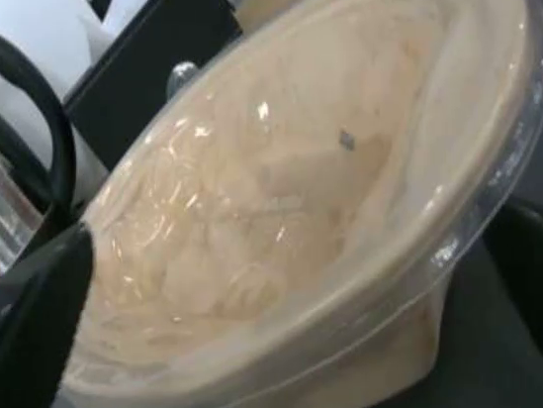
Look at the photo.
(1) So which is further, the spot at pixel (423, 386) or the spot at pixel (142, 8)?
Solution: The spot at pixel (142, 8).
(2) At what distance from the camera does the spot at pixel (15, 100) appear (millimetres)?
Solution: ~629 mm.
(3) Please identify which of the spot at pixel (514, 384) and the spot at pixel (139, 78) is nearest the camera.
Solution: The spot at pixel (514, 384).
(4) Estimate the camera's range to the spot at pixel (406, 405). Report lengths in millimetres.
Solution: ~164 mm.
(5) How far are the spot at pixel (514, 384) and the spot at pixel (423, 386) from each other (millimetres)?
Solution: ~28 mm.
